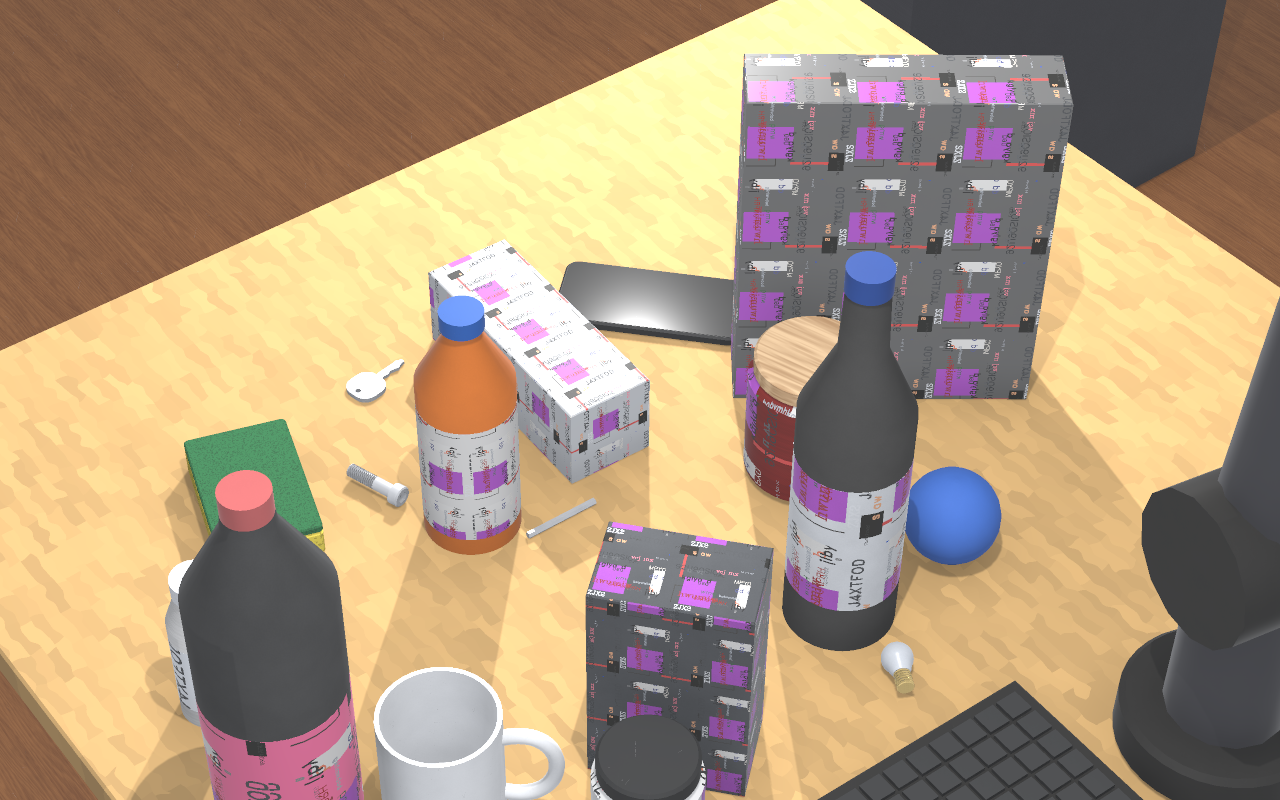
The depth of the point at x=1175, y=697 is 1.52 m.
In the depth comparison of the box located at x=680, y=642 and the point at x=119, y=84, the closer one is the box located at x=680, y=642.
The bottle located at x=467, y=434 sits 1.60 m from the camera.
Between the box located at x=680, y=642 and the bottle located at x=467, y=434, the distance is 0.24 m.
